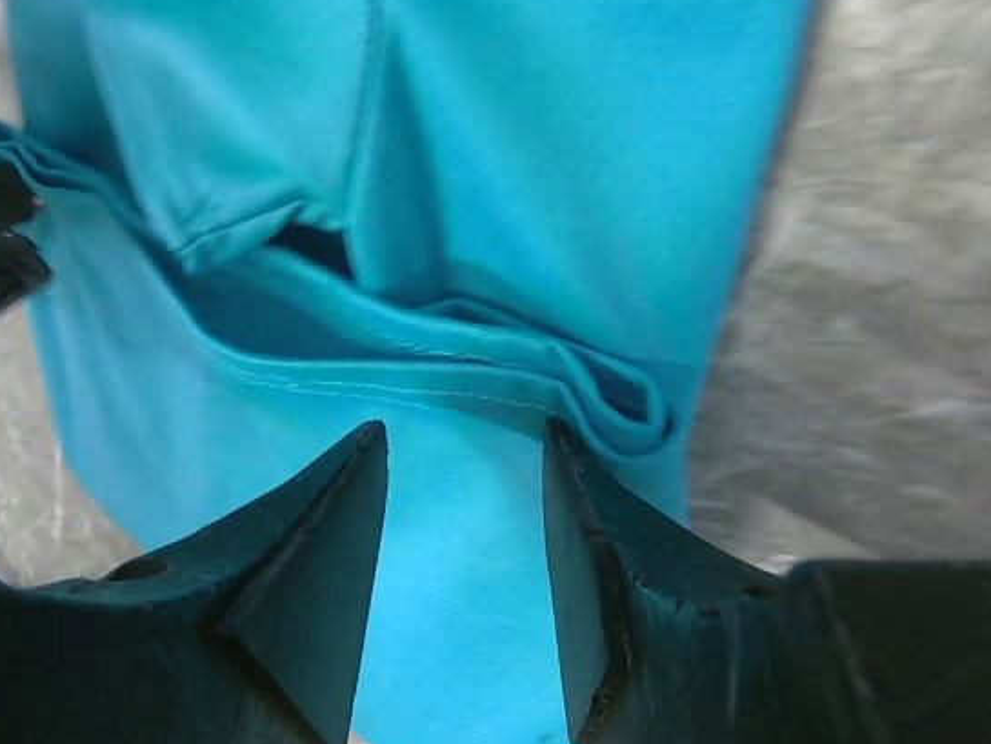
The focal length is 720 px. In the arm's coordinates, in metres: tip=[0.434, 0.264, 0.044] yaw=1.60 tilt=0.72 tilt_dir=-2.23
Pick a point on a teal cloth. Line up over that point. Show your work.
Teal cloth: at (528, 111)
Spot straight below the gripper: (491, 416)
Gap right in the image ≈ 0.007 m
Gap up in the image ≈ 0.064 m
Image right, in the arm's axes = (cos(yaw), sin(yaw)) = (cos(1.60), sin(1.60)) = (-0.029, 1.000)
Image up, in the arm's axes = (-sin(yaw), cos(yaw)) = (-1.000, -0.029)
Move = gap right × image right + gap up × image up = 0.007 × (-0.029, 1.000) + 0.064 × (-1.000, -0.029) = (-0.064, 0.005) m
Goal = tip + move = (0.434, 0.264) + (-0.064, 0.005) = (0.370, 0.269) m
Distance to move = √((-0.064)² + 0.005²) = 0.064 m
Lined up before the move (within 0.02 m)? 0.064 ≥ 0.02, so no
